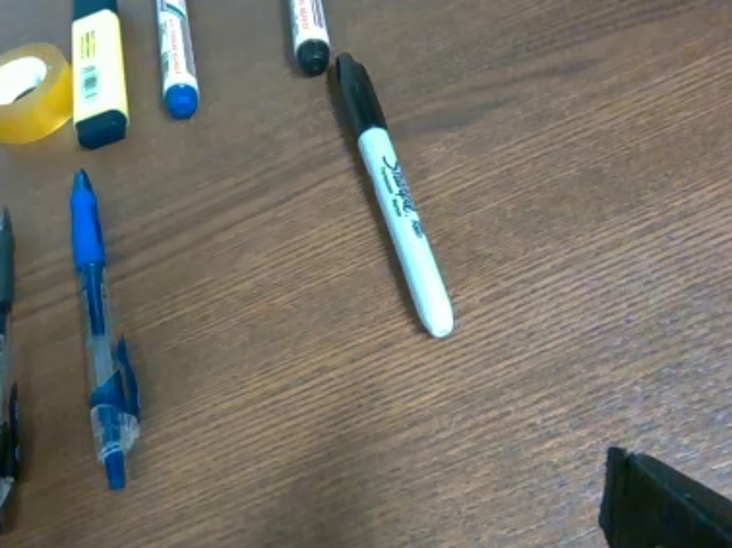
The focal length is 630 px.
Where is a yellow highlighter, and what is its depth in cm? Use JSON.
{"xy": [99, 99], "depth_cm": 29.2}
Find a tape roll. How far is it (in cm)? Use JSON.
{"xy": [16, 97], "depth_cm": 30.9}
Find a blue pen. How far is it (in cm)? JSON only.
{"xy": [111, 374], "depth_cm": 21.9}
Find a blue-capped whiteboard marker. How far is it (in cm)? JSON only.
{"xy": [181, 88], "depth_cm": 28.4}
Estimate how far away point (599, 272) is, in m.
0.202
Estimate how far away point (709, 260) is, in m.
0.194
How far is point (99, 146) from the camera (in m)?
0.297
